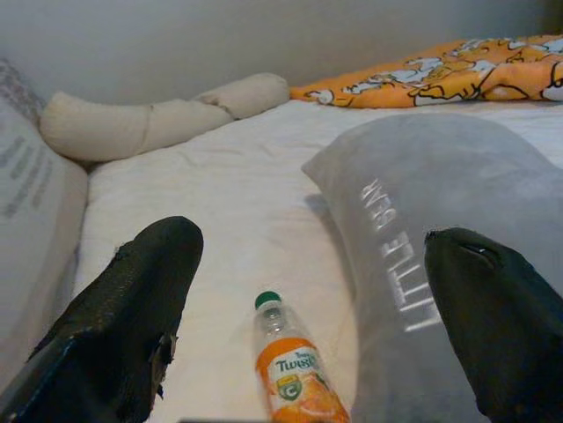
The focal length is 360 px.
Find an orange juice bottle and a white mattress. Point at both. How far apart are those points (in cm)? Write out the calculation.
Orange juice bottle: pixel (300, 394), depth ≈ 25.7 cm
White mattress: pixel (235, 180), depth ≈ 73.7 cm
Gap across the image ≈ 22.5 cm
Depth gap = 73.7 - 25.7 = 48.0 cm
Total distance = √(gap across the image² + depth gap²) = √(22.5² + 48.0²) = 53.0 cm
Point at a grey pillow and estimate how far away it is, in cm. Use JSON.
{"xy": [398, 178], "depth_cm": 32.2}
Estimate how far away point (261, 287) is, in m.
0.441
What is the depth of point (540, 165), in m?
0.291
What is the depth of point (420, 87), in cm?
89.7
